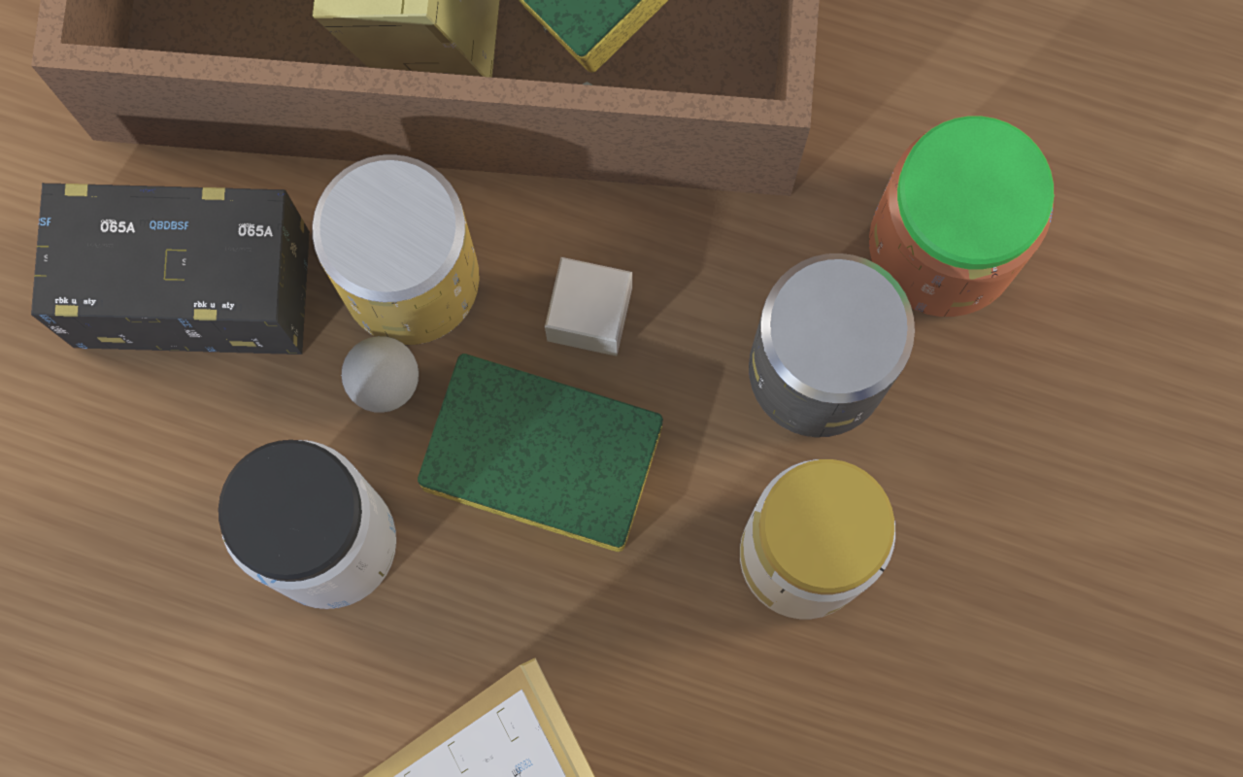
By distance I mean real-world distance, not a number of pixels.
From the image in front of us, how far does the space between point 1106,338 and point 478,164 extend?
0.348 m

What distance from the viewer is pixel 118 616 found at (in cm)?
107.8

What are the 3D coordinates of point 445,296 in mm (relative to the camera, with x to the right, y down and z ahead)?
(-88, -46, 1033)

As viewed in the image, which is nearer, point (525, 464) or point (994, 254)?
point (994, 254)

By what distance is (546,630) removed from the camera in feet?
3.532

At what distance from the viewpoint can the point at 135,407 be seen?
1.099m

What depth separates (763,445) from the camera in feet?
3.591

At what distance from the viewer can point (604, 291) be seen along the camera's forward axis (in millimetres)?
1071

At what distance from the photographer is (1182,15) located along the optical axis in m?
1.138

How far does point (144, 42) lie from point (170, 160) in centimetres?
6.9

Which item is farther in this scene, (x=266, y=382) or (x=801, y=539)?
(x=266, y=382)

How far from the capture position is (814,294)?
997 millimetres

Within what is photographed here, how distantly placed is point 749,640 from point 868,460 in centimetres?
11.4

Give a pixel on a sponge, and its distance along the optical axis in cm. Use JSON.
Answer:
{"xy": [540, 452], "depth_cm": 106.6}

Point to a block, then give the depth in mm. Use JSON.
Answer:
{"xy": [588, 306], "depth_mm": 1069}

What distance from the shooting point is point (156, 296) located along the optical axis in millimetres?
1025

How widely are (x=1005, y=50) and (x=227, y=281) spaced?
1.444 feet

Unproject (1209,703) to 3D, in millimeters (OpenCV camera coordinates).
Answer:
(304, 163, 1069)

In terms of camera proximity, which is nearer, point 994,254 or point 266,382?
point 994,254
